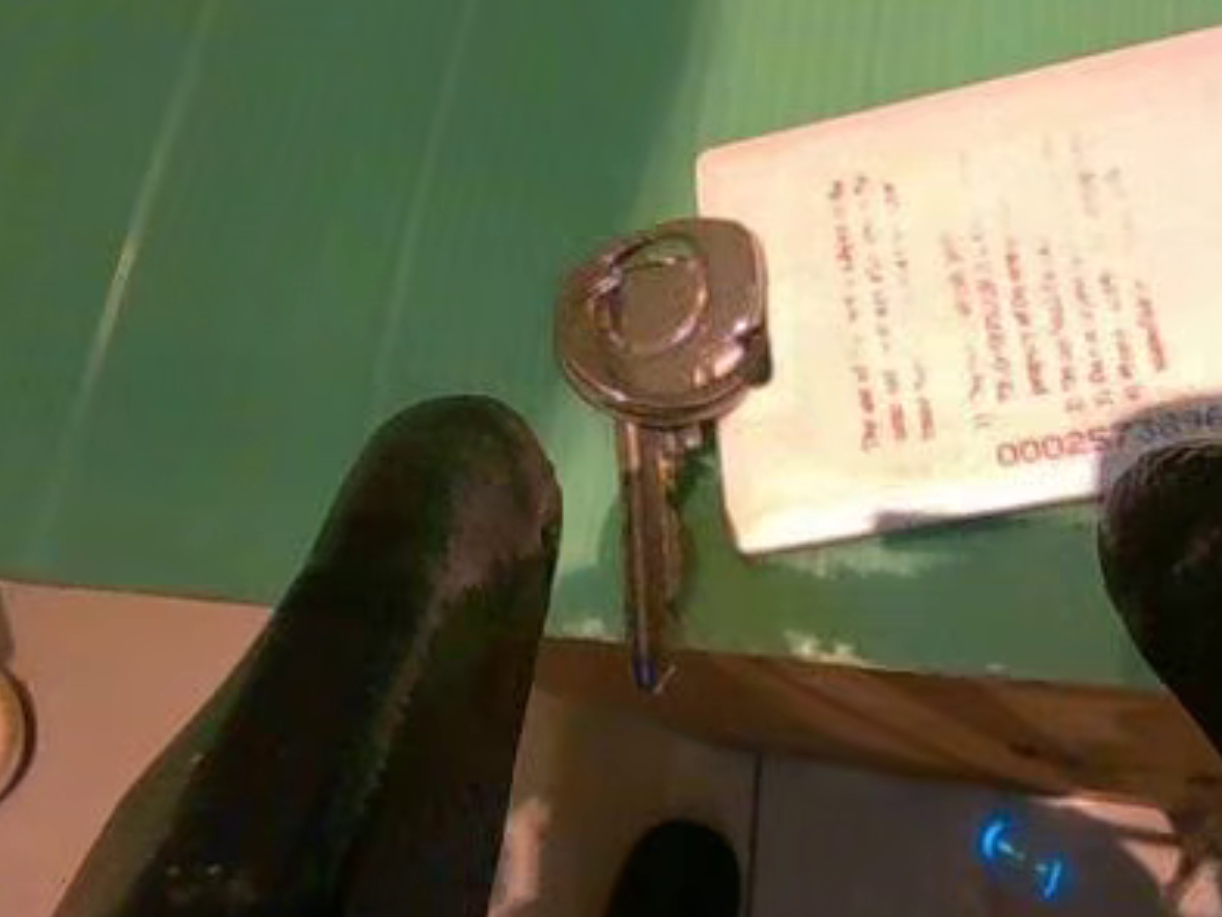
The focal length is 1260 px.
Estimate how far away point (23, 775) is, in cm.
77.1
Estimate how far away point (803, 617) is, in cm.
14.4
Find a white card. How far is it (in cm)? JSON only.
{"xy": [1136, 265], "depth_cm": 14.1}
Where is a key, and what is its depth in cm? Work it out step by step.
Position in the image: (657, 362)
Edge pixels: (656, 226), (674, 605)
Size in the image = √((674 − 656)² + (605 − 226)²) = 379 px
Actual size ≈ 4.8 cm
Depth = focal length × actual size ÷ size in the image = 1260 × 4.8 ÷ 379 = 16.0 cm
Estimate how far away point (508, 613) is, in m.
0.084
